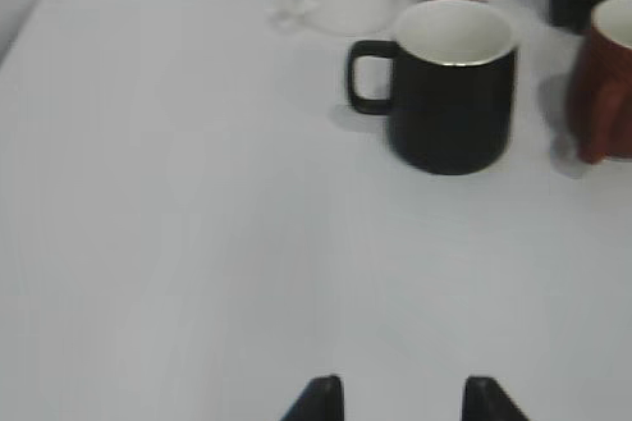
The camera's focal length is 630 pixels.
### For my lab report, what is the width of the black cup @ <448, 83> in inches? Number only.
4.5

### At what distance from the camera does the black cup @ <448, 83> appear in inches? Number only.
15.2

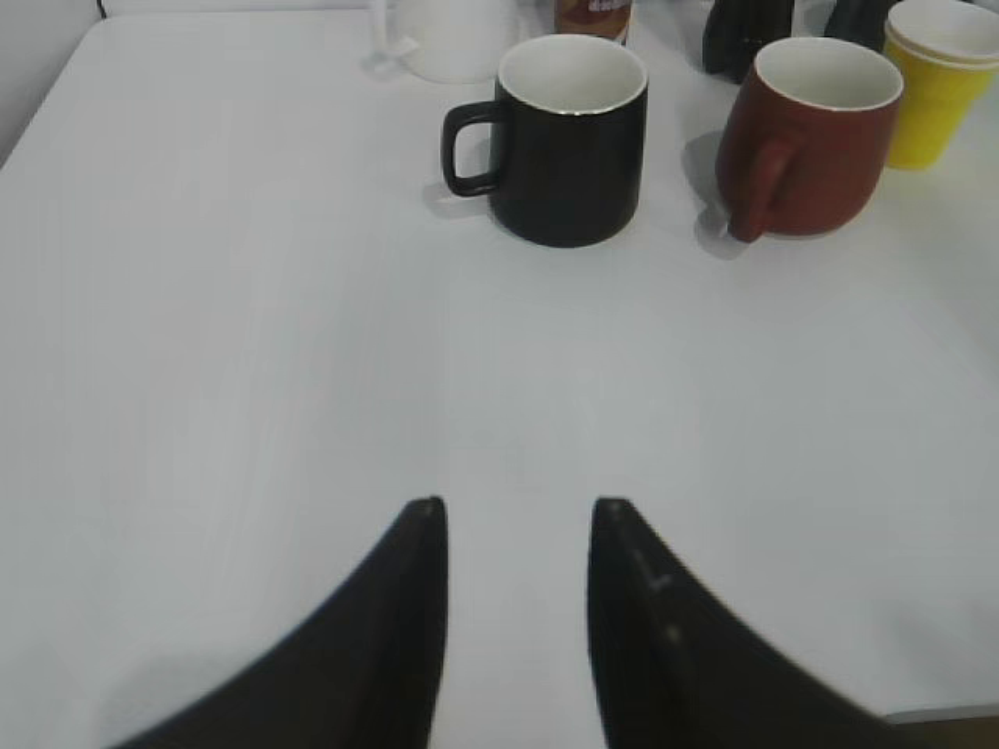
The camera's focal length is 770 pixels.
### At what distance from the camera does the black cup @ <565, 139> appear in inches? Number only.
15.2

